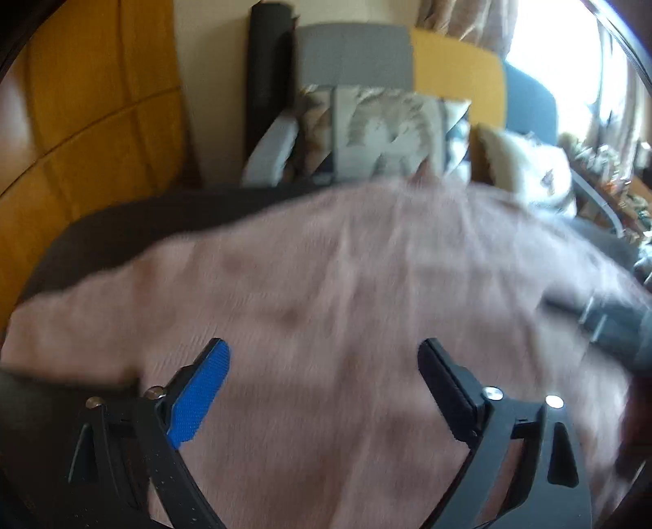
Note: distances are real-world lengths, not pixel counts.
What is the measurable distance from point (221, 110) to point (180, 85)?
24.4 cm

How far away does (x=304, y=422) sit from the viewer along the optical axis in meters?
0.13

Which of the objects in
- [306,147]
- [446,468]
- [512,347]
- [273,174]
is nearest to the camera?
[446,468]

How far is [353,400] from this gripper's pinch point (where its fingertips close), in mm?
50

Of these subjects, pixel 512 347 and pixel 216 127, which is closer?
pixel 512 347

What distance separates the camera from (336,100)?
1.879ft

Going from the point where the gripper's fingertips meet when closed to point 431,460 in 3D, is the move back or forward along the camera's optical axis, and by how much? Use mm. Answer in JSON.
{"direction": "back", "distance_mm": 24}

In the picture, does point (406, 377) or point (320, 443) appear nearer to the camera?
point (320, 443)

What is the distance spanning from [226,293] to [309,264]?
2.93 inches

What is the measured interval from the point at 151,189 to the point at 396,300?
3.027 feet

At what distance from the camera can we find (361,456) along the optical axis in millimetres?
114

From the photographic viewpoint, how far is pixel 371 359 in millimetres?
158

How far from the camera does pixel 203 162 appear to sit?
106.5cm

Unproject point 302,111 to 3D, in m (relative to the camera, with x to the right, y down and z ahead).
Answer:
(-0.058, -0.472, 0.632)

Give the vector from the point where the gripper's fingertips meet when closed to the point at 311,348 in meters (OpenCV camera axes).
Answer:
(-0.007, 0.018, 0.033)

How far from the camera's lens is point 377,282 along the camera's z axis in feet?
0.65

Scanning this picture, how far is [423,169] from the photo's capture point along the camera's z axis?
0.966 ft

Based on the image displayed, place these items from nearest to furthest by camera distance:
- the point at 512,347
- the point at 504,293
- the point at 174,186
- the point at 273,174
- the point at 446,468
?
the point at 446,468, the point at 512,347, the point at 504,293, the point at 273,174, the point at 174,186

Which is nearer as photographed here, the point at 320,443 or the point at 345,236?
the point at 320,443

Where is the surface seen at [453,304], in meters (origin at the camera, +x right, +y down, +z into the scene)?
(0.106, 0.028, 0.182)

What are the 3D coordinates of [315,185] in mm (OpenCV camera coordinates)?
(-9, -112, 318)

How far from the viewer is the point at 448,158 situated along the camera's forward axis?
608 mm

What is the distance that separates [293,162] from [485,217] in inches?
24.62

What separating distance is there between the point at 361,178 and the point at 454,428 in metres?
0.67

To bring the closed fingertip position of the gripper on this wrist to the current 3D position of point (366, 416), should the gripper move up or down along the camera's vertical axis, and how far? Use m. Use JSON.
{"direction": "down", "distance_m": 0.054}

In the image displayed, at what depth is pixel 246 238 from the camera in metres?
0.23

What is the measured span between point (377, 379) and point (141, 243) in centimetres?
31.6
